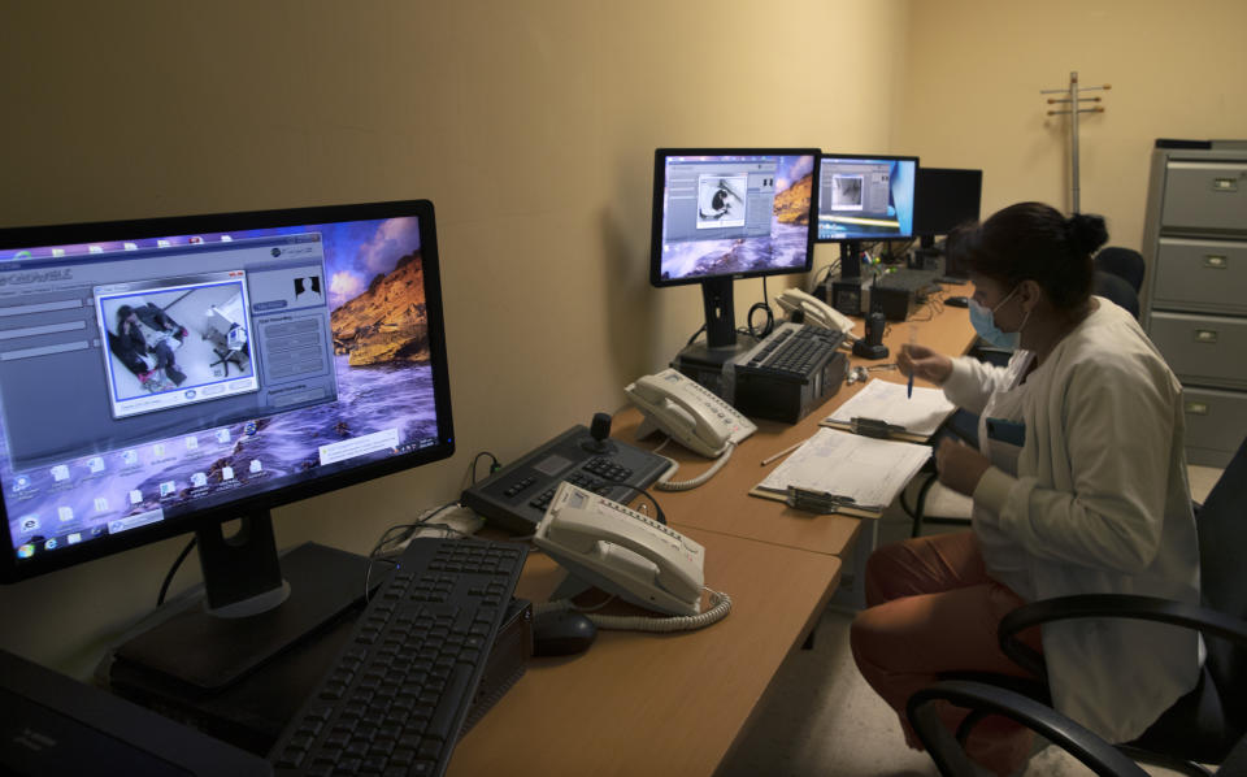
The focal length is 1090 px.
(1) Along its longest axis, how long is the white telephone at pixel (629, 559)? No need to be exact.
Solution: about 26 centimeters
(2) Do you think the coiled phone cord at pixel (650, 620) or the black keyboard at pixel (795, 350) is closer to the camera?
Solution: the coiled phone cord
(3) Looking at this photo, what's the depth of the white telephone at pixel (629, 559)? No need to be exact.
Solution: about 137 centimeters
